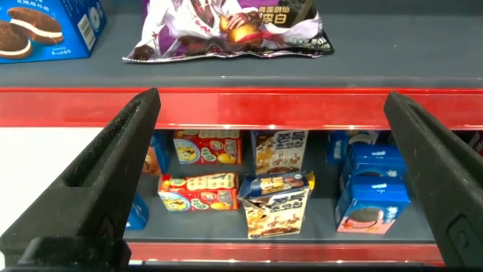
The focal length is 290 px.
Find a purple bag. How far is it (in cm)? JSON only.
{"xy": [227, 6], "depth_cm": 24.1}
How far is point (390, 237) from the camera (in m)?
0.537
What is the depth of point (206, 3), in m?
0.241
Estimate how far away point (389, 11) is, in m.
0.358
